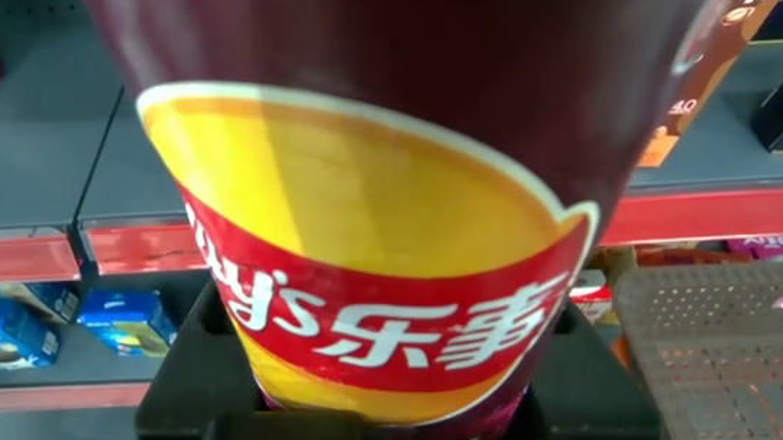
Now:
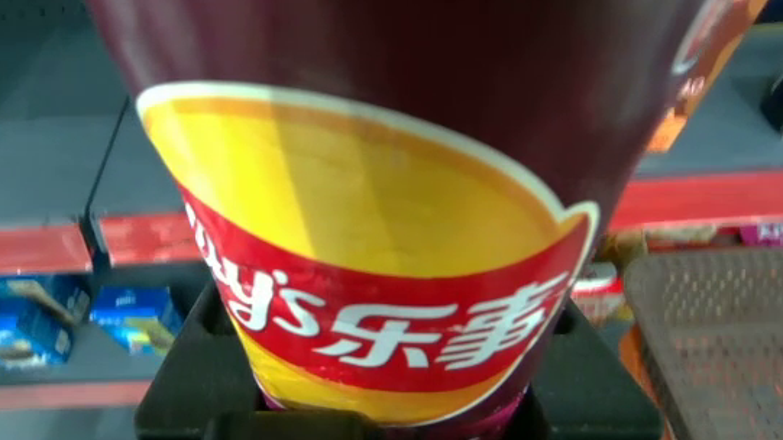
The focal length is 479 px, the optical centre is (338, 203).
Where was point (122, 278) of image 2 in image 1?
[111, 282]
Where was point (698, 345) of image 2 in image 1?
[684, 358]
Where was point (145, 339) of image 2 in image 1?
[134, 342]
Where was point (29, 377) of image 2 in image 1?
[16, 379]
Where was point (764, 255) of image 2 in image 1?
[752, 271]
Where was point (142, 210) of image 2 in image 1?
[132, 220]
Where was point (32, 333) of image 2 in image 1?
[19, 335]
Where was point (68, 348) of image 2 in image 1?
[56, 350]
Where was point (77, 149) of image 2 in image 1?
[65, 156]
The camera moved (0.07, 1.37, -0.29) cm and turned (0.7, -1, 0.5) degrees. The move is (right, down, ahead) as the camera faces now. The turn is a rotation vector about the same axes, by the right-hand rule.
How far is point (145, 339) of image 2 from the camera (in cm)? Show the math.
Same point in image 1: (134, 342)
Lens distortion: small
With the camera's turn undone = (134, 342) rotated by (-0.7, 1, -0.5) degrees = (144, 349)
Shift in y = 349 − 339 = 10 px
Pixels from centre = 349 − 203 = 146 px
Depth = (focal length × move down − pixels from centre × move ahead) / shift = (479 × 1.37 − 146 × (-0.29)) / 10 = (656.23 − (-42.34)) / 10 = 698.57 / 10 = 69.9 cm
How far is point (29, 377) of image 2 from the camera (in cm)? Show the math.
Same point in image 1: (16, 379)
Lens distortion: small
With the camera's turn undone = (16, 379) rotated by (-0.7, 1, -0.5) degrees = (28, 386)
Shift in y = 386 − 377 = 9 px, too small to triangulate
Depth ≈ 73.5 cm
